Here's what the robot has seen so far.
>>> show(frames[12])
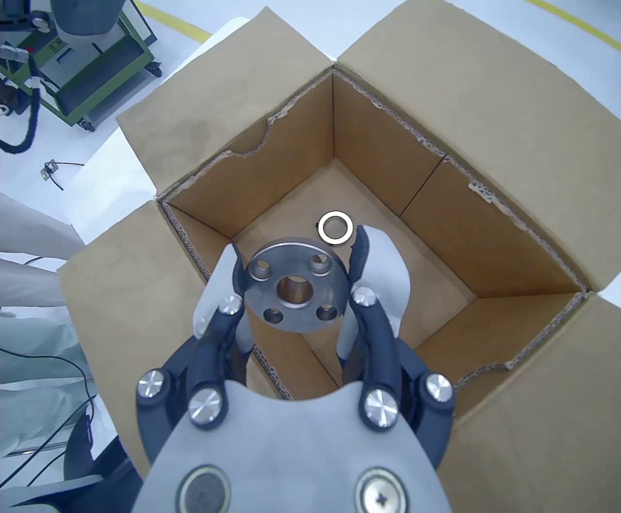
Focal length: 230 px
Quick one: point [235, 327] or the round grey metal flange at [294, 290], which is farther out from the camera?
round grey metal flange at [294, 290]
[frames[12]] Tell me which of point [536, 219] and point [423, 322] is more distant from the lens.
point [423, 322]
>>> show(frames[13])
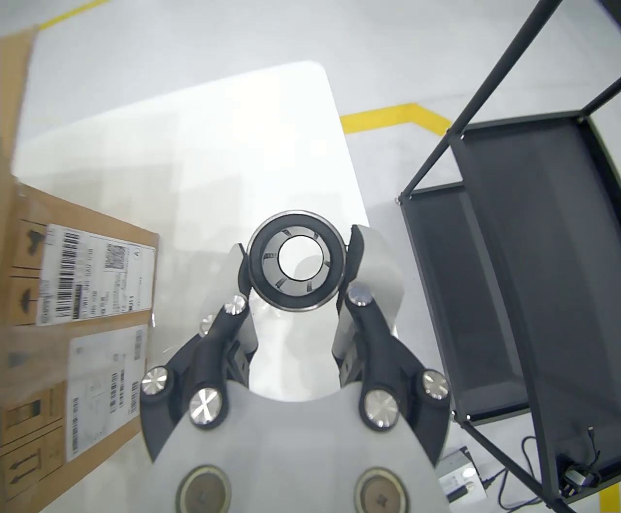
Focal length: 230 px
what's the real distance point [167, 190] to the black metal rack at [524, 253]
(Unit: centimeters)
66
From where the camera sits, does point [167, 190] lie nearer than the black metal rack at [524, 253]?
Yes.
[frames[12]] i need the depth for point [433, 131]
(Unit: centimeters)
19
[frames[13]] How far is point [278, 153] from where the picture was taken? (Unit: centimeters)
30
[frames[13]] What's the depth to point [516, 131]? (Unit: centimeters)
48
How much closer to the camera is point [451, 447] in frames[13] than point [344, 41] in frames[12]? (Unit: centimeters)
53
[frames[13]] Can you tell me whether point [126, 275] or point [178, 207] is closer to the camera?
point [126, 275]
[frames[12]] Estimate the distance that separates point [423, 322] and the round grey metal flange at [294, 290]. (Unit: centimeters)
26
